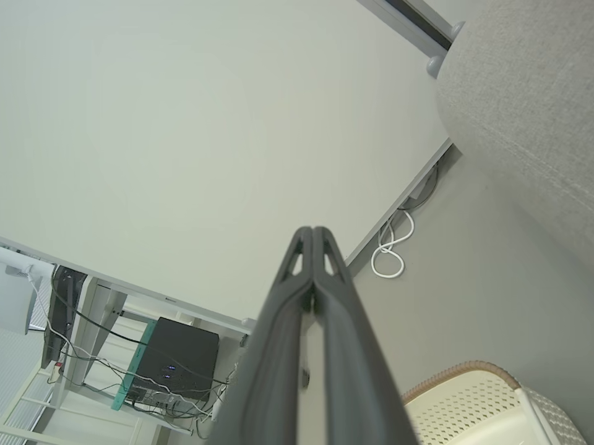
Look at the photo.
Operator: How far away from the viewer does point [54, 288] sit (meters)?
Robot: 1.040 m
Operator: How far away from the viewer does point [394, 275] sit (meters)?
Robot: 0.817 m
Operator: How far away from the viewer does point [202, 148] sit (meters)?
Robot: 0.730 m
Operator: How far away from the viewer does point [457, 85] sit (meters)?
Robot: 0.323 m
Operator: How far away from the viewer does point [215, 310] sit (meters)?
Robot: 1.048 m
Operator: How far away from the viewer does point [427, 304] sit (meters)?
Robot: 0.677 m
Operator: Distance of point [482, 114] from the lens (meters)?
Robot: 0.275 m
